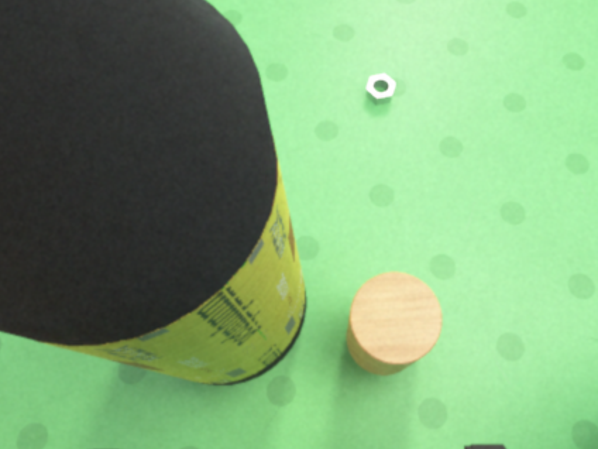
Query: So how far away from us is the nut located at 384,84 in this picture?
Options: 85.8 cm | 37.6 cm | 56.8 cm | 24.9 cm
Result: 24.9 cm
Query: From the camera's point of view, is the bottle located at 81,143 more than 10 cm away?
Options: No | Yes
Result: No
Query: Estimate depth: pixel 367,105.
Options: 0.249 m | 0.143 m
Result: 0.249 m
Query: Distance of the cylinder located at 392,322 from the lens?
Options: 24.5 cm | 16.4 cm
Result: 16.4 cm
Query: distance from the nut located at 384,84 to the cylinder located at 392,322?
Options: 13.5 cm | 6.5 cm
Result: 13.5 cm
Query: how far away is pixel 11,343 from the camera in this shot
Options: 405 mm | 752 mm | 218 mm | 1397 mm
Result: 218 mm
